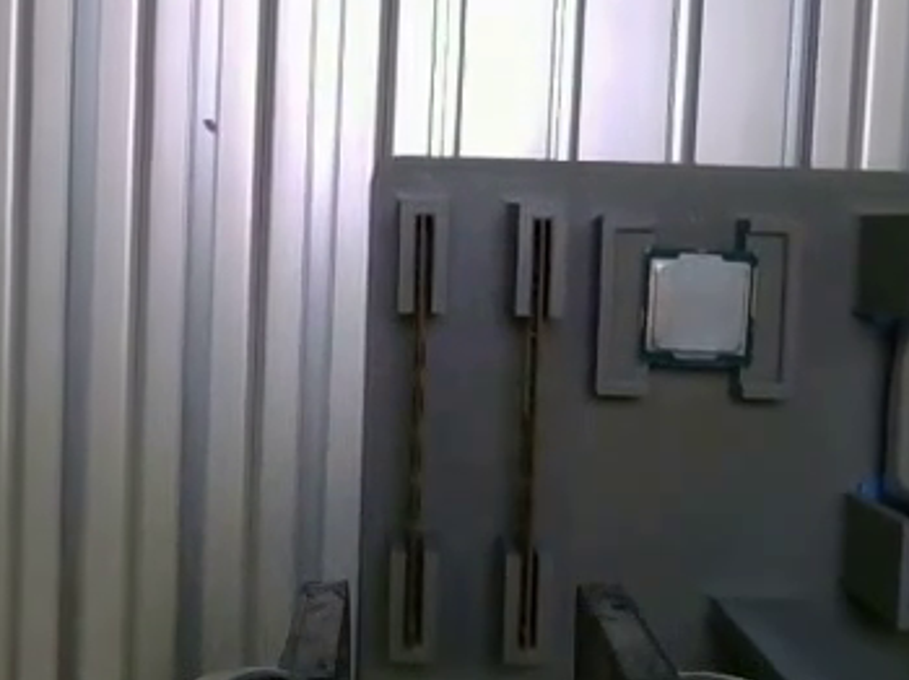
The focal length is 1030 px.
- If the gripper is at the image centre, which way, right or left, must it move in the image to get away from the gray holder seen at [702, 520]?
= left
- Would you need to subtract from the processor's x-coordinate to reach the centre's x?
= yes
